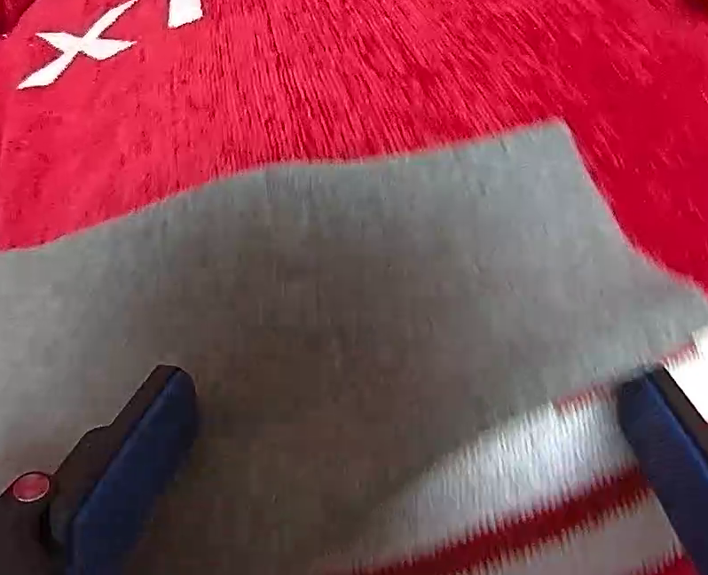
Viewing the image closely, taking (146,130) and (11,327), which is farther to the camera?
(146,130)

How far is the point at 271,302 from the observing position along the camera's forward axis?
0.423 ft

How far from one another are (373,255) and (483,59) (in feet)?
0.300

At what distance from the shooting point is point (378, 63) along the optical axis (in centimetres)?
17.7

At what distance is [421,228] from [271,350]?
46 mm

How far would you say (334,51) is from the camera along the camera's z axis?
18.3cm

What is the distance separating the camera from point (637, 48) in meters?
0.170

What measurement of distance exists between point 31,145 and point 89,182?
0.167 feet

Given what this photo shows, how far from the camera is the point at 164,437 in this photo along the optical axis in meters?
0.103

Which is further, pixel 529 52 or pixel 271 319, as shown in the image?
pixel 529 52

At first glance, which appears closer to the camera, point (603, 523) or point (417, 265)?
point (603, 523)

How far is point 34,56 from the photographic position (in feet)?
0.756

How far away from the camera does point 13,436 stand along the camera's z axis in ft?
0.384

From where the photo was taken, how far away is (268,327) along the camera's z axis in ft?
0.415

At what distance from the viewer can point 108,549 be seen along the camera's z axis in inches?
3.10

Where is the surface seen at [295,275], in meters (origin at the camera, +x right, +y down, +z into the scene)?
(-0.014, -0.003, 0.131)

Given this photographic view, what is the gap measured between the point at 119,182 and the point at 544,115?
0.140 meters

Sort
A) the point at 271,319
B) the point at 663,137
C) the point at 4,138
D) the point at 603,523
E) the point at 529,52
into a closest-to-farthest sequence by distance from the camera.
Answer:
1. the point at 603,523
2. the point at 271,319
3. the point at 663,137
4. the point at 529,52
5. the point at 4,138

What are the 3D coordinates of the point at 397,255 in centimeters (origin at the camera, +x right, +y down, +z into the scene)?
(1.0, -0.8, 12.9)

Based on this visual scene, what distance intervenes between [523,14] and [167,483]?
198mm

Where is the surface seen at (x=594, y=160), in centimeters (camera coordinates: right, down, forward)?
(7.0, -3.6, 14.4)

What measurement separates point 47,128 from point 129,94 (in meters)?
0.042

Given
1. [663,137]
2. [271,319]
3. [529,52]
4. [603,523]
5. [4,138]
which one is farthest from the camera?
[4,138]
